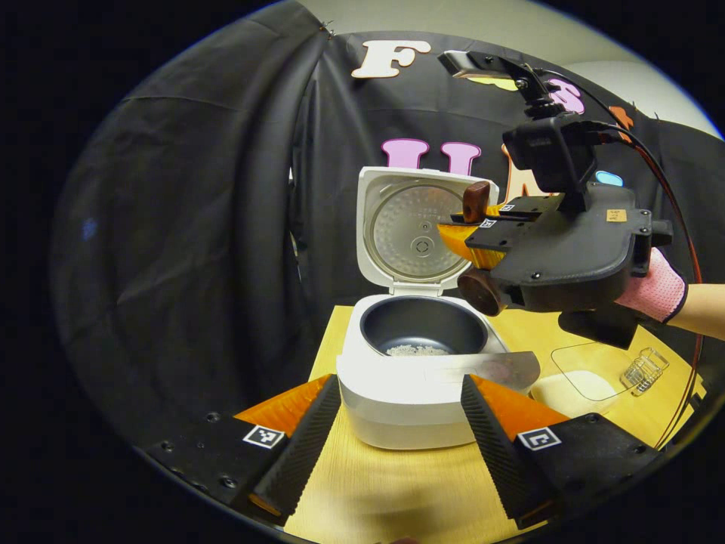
Between the cooker near column 404, row 393 and the little rice near column 415, row 350, the one closer to the camera is the cooker.
The distance between the camera and the spot at pixel column 385, row 217 comes out to 370 mm.
The spot at pixel column 433, row 451 is at a depth of 239 mm.
Relative to the camera, the spot at pixel column 427, row 178 sits at a depth of 323 mm.
The spot at pixel column 407, row 227 lies at roughly 375 mm from the camera.
The z-distance from the camera to the spot at pixel column 296, row 355 is 779 mm.
The Euclidean distance from the cooker near column 404, row 393 to the little rice near column 415, row 350 measures 256 mm.
Looking through the camera, the spot at pixel column 250, row 141 is about 479 mm away.
